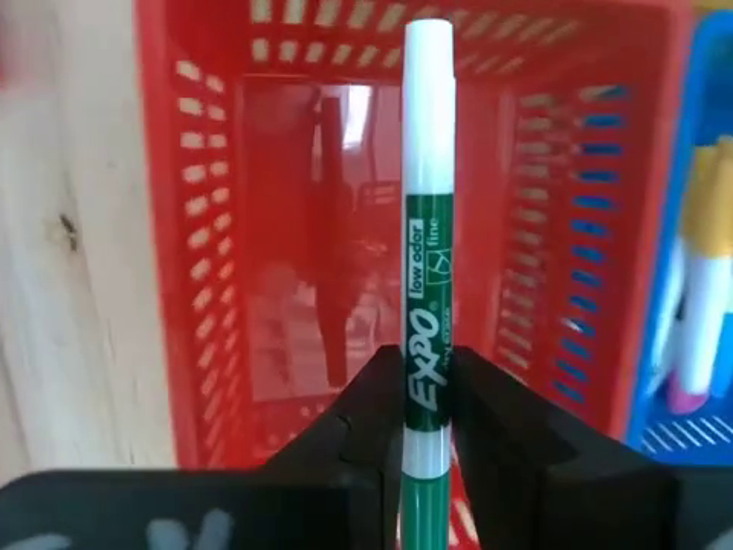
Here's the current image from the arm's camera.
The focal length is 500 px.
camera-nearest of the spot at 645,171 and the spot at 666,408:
The spot at 645,171
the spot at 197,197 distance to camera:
4.3 inches
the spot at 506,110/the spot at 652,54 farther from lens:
The spot at 506,110
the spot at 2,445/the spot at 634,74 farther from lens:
The spot at 2,445
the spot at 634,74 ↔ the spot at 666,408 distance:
5.3 inches
